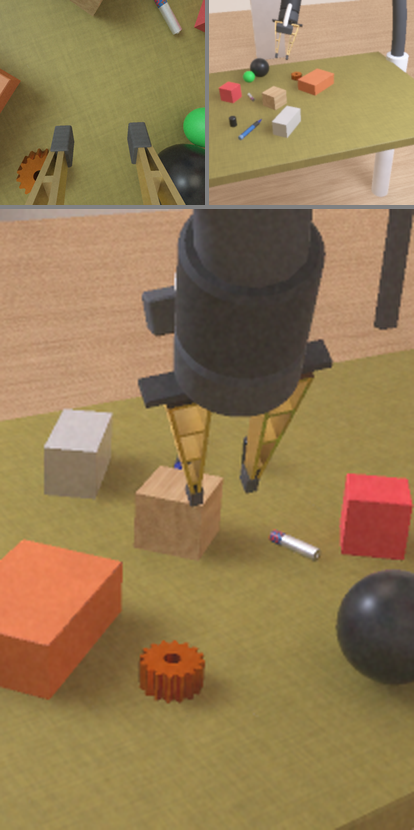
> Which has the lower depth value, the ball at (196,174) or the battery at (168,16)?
The ball
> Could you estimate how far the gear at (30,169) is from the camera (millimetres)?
~181 mm
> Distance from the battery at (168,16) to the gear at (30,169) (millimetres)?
~204 mm
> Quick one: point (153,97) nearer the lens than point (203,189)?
No
